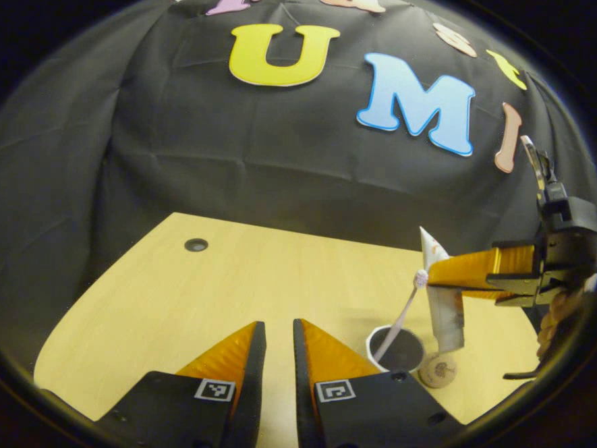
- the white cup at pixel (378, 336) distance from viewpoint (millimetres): 247
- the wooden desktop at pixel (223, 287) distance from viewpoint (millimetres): 396
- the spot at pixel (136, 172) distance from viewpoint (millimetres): 649
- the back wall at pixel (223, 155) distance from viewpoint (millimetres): 620
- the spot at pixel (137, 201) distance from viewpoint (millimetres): 705
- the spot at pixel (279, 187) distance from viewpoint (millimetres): 658
